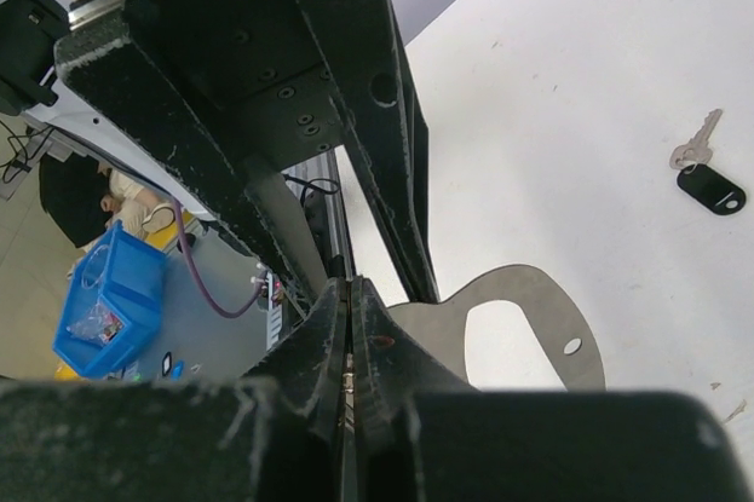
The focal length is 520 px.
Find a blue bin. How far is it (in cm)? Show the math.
Location: (118, 275)
Endpoints: (69, 365), (153, 248)
Size in pixels = √((153 − 69)² + (365 − 248)²) = 144 px
Physical size ≈ 24.4 cm
Distance = focal length × physical size ÷ size in pixels = 520 × 24.4 ÷ 144 = 88.1 cm
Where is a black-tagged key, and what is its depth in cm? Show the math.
Location: (702, 182)
Endpoints: (682, 170), (740, 209)
Size in pixels = √((740 − 682)² + (209 − 170)²) = 70 px
Physical size ≈ 4.4 cm
Distance = focal length × physical size ÷ size in pixels = 520 × 4.4 ÷ 70 = 32.7 cm
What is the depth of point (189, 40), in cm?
13.9
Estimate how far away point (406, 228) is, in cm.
15.6
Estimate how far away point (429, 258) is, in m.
0.17
